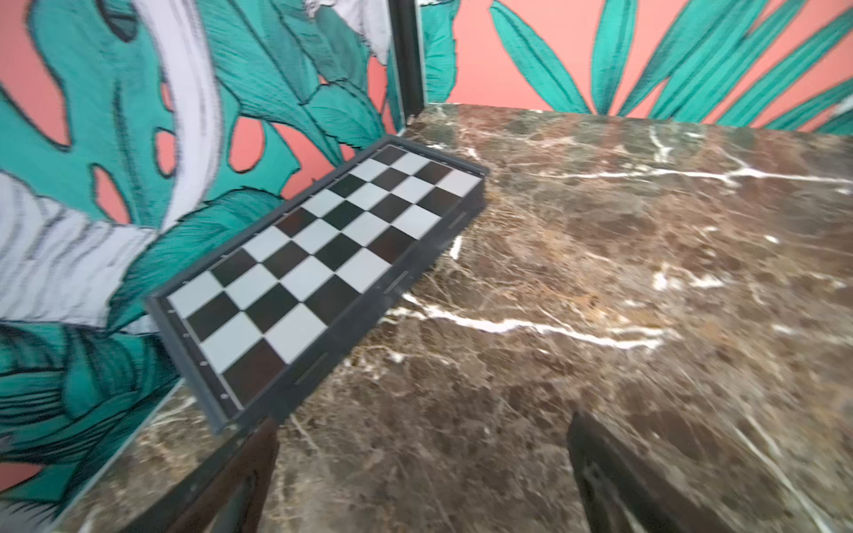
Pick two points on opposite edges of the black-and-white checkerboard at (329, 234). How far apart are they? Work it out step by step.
True size ≈ 22.1 cm
Endpoints: (201, 354), (416, 153)
Size in the image = √((416 - 201)² + (354 - 153)²) = 294 px
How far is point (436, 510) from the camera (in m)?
0.146
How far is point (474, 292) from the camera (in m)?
0.224
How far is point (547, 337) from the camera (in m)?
0.195
